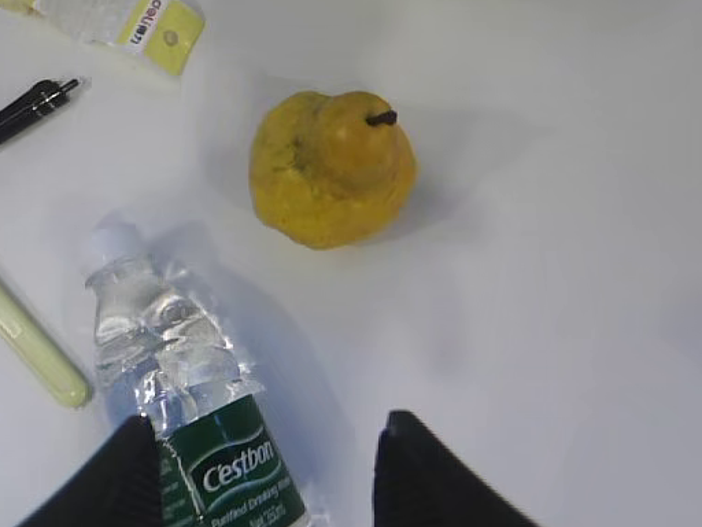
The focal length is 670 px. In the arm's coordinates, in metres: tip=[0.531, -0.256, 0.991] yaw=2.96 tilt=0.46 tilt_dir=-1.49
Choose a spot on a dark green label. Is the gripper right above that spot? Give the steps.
Dark green label: pixel (232, 498)
Spot straight below the gripper: (308, 350)
Error right in the image ≈ -0.028 m
Error up in the image ≈ -0.054 m
Image right, in the arm's axes = (cos(yaw), sin(yaw)) = (cos(2.96), sin(2.96)) = (-0.984, 0.181)
Image up, in the arm's axes = (-sin(yaw), cos(yaw)) = (-0.181, -0.984)
Move = error right * image right + error up * image up = -0.028 * (-0.984, 0.181) + (-0.054) * (-0.181, -0.984) = (0.037, 0.048) m
Target = tip + move = (0.531, -0.256) + (0.037, 0.048) = (0.568, -0.208) m
Distance to move = sqrt(0.037^2 + 0.048^2) = 0.061 m
Lined up (within 0.02 m)? 0.061 >= 0.02, so no
